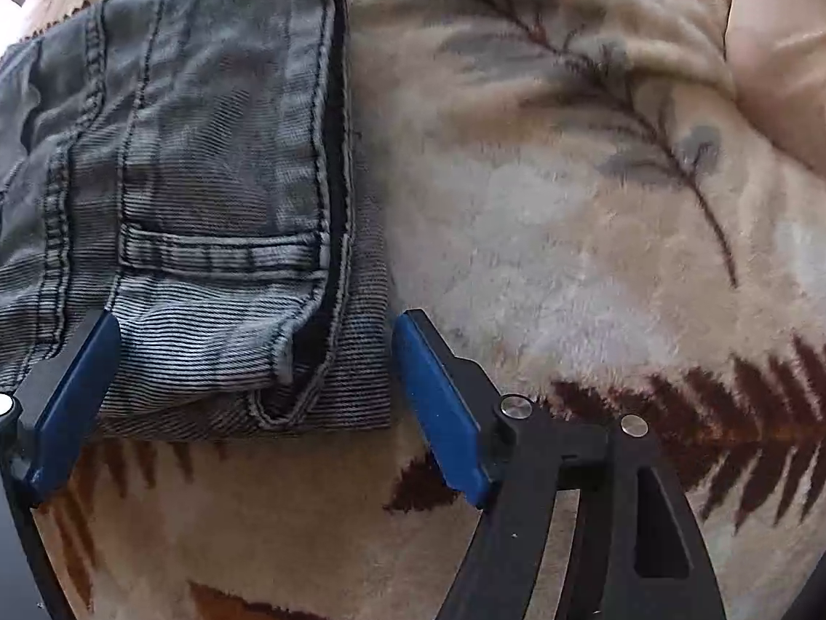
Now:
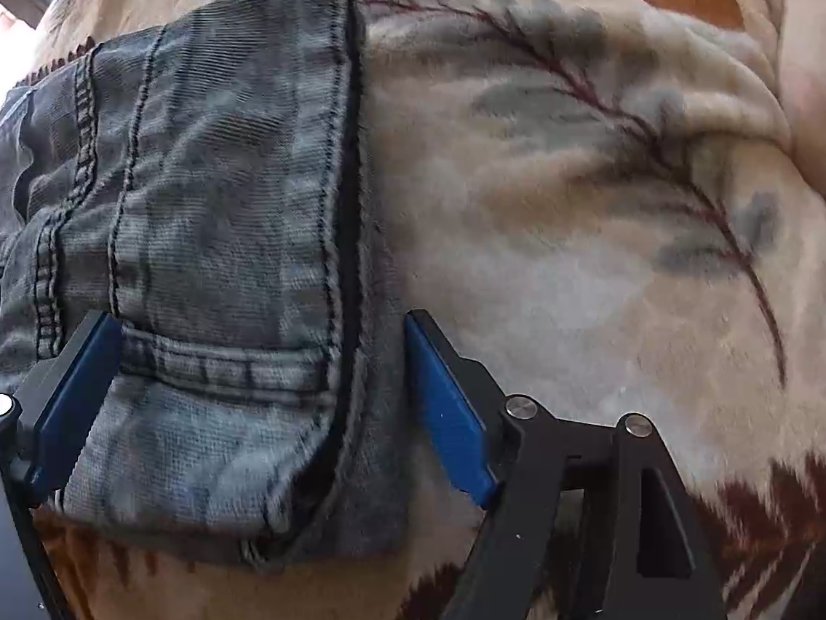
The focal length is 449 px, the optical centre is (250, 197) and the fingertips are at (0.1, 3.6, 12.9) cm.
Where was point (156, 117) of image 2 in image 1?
[167, 48]
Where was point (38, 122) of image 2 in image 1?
[48, 64]
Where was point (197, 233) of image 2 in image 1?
[204, 139]
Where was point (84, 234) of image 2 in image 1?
[96, 149]
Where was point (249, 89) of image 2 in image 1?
[248, 27]
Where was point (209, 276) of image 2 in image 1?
[215, 175]
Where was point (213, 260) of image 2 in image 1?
[218, 161]
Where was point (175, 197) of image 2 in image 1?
[185, 109]
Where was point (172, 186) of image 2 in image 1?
[183, 100]
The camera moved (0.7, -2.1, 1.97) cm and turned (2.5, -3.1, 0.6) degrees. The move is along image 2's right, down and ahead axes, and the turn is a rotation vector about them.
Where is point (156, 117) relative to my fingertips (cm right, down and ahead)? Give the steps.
Same point in image 1: (167, 48)
Lens distortion: too large to triangulate
Depth by eye ≈ 13.8 cm
Right of the camera = (x - centre x) × depth / focal length = (156 - 250) × 13.8 / 449 = -2.9 cm
Down from the camera = (y - centre y) × depth / focal length = (117 - 197) × 13.8 / 449 = -2.5 cm
From the fingertips = (right, down, depth) - fingertips = (-2.9, -2.5, 13.8) - (0.1, 3.6, 12.9) = (-3.0, -6.1, 0.9) cm
Between the fingers? no
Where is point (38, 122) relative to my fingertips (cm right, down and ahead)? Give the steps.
Same point in image 1: (48, 64)
Lens distortion: too large to triangulate
Depth by eye ≈ 18.3 cm
Right of the camera ≈ -9.5 cm
Down from the camera ≈ -3.4 cm
From the fingertips = (right, down, depth) - fingertips = (-9.5, -3.4, 18.3) - (0.1, 3.6, 12.9) = (-9.6, -7.0, 5.4) cm
Between the fingers? no
